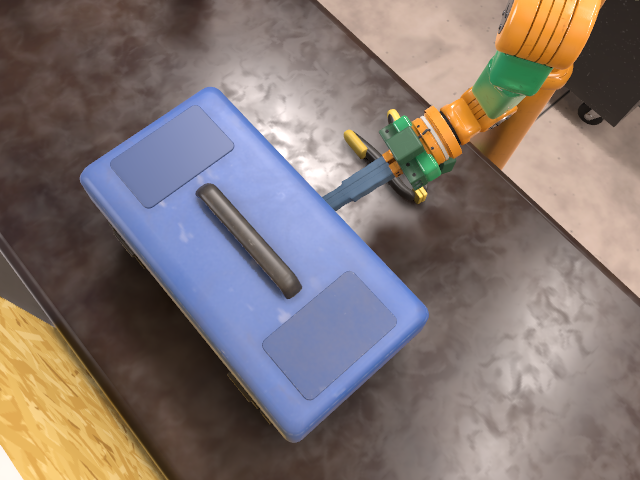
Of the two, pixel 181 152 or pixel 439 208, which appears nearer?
pixel 181 152

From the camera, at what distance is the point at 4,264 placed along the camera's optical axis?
3.879ft

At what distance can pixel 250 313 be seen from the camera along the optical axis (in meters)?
0.628

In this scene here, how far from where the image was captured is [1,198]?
0.861 meters

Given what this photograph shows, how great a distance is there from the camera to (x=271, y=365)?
23.96 inches

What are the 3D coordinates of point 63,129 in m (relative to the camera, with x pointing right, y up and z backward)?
(-0.395, 0.170, -0.906)

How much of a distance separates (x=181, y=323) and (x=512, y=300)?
462mm

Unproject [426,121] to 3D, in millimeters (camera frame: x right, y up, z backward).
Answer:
(128, 143, -708)

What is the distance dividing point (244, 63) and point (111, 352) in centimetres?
49.7

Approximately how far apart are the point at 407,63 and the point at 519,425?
158.8 centimetres

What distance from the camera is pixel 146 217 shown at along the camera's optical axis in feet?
2.178

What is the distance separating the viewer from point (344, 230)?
2.184 ft

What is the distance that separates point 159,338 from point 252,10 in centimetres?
57.2

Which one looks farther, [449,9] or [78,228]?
[449,9]

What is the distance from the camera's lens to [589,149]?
1990 millimetres

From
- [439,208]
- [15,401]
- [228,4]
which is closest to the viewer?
[15,401]

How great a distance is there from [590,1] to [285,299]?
0.397 meters

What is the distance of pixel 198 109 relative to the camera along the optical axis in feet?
2.345

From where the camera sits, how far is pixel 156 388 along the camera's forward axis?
0.771 metres

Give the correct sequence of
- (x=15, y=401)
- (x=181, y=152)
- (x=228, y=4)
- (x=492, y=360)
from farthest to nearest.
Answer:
(x=228, y=4)
(x=492, y=360)
(x=181, y=152)
(x=15, y=401)

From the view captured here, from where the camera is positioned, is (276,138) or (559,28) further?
(276,138)

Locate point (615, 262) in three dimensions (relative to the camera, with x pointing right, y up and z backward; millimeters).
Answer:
(927, -71, -1845)

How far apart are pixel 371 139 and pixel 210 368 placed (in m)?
0.420
